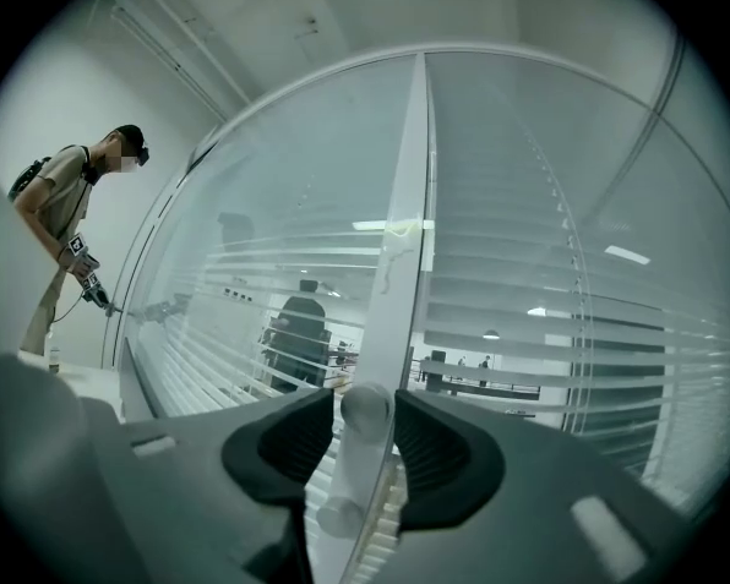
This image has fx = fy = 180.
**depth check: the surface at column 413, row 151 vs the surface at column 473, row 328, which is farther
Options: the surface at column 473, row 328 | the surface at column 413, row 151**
the surface at column 413, row 151

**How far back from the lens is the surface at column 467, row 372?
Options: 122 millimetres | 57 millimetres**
122 millimetres

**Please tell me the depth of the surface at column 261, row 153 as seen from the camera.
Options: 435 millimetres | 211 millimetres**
435 millimetres

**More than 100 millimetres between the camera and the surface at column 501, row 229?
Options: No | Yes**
Yes

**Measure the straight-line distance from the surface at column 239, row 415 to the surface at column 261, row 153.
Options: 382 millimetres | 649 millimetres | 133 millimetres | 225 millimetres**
649 millimetres

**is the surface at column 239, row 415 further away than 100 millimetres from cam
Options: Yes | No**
No

